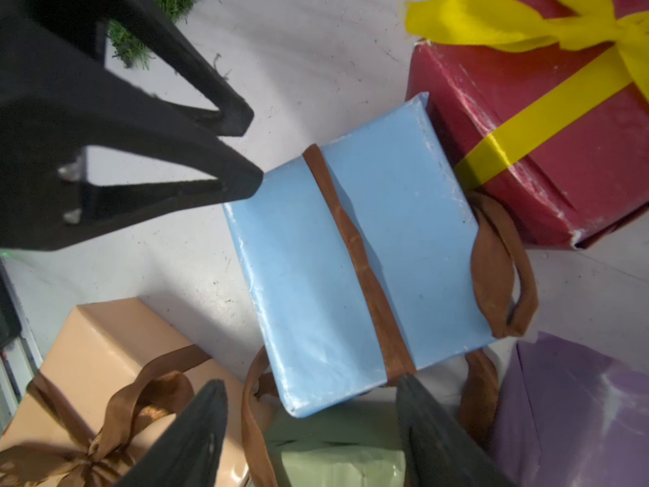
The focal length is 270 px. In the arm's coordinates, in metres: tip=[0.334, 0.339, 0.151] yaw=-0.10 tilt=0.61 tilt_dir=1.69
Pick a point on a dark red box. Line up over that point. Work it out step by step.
Dark red box: at (597, 175)
Where the gripper would land: (324, 351)
Error right in the picture ≈ 0.136 m
Error up in the picture ≈ 0.084 m
Picture right, in the arm's axes = (cos(yaw), sin(yaw)) = (cos(-0.10), sin(-0.10)) = (0.995, -0.100)
Picture up, in the arm's axes = (-sin(yaw), cos(yaw)) = (0.100, 0.995)
Move = error right × picture right + error up × picture up = 0.136 × (0.995, -0.100) + 0.084 × (0.100, 0.995) = (0.144, 0.070) m
Goal = tip + move = (0.334, 0.339) + (0.144, 0.070) = (0.478, 0.409) m
Length of the move = √(0.144² + 0.070²) = 0.160 m
Lined up already (within 0.02 m)? 0.160 ≥ 0.02, so no
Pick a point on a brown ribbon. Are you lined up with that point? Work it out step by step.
Brown ribbon: at (156, 396)
Where the gripper would land: (324, 351)
Error right in the picture ≈ -0.109 m
Error up in the picture ≈ -0.034 m
Picture right, in the arm's axes = (cos(yaw), sin(yaw)) = (cos(-0.10), sin(-0.10)) = (0.995, -0.100)
Picture up, in the arm's axes = (-sin(yaw), cos(yaw)) = (0.100, 0.995)
Move = error right × picture right + error up × picture up = -0.109 × (0.995, -0.100) + (-0.034) × (0.100, 0.995) = (-0.112, -0.023) m
Goal = tip + move = (0.334, 0.339) + (-0.112, -0.023) = (0.222, 0.316) m
Length of the move = √((-0.112)² + (-0.023)²) = 0.114 m
Lined up (within 0.02 m)? 0.114 ≥ 0.02, so no
